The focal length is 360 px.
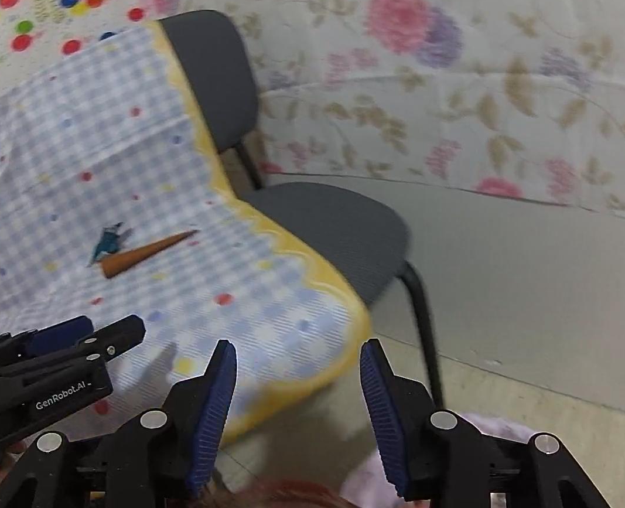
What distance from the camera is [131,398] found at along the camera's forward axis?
0.804 ft

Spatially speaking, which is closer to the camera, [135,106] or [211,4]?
[135,106]

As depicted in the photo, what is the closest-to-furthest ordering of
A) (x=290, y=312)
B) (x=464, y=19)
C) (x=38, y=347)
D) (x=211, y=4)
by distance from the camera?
(x=38, y=347)
(x=290, y=312)
(x=464, y=19)
(x=211, y=4)

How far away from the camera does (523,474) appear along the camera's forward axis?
0.062m

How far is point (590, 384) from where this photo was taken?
20.56 inches

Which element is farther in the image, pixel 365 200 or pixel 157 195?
pixel 157 195

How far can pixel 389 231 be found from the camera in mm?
362

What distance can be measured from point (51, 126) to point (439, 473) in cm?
63.1

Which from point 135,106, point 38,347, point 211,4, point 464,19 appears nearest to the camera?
point 38,347

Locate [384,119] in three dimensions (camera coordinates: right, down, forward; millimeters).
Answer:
(120, -221, 560)

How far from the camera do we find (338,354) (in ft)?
0.961

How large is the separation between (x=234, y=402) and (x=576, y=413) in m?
0.694

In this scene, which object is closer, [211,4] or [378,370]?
[378,370]

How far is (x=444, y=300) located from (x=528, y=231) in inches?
9.52

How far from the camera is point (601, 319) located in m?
0.459

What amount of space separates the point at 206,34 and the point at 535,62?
0.514 metres

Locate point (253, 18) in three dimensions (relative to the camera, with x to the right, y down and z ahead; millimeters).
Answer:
(-109, -463, 594)

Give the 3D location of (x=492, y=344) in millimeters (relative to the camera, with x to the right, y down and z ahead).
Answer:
(369, 182, 654)

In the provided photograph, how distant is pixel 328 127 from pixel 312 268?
0.401m

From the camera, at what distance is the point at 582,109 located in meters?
0.345

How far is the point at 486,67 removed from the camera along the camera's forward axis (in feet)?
1.331

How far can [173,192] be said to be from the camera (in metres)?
0.562

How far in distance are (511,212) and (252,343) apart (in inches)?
17.41
